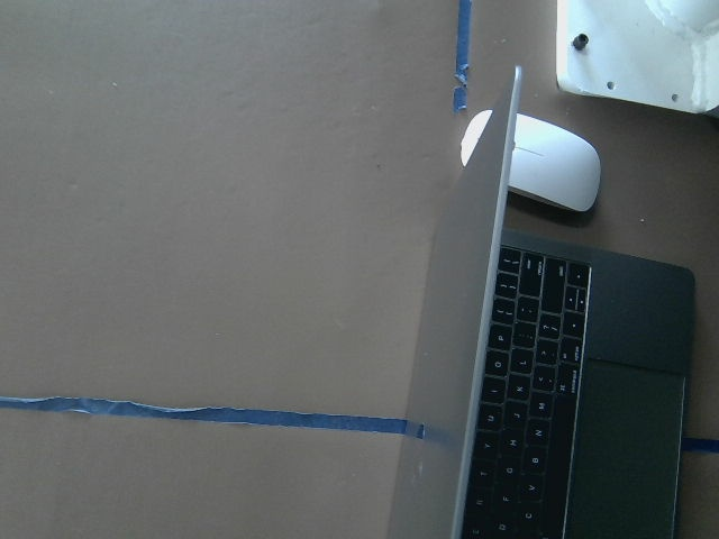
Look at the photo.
> Quick one: depth of point (212, 161)?
36.0 cm
> What's the z-distance of point (342, 46) from the camera?
38.9 cm
> What depth would a depth sensor at the camera report for point (76, 42)?
35.4 cm
> I want to know how far point (269, 374) is from the camera.
34.9 cm
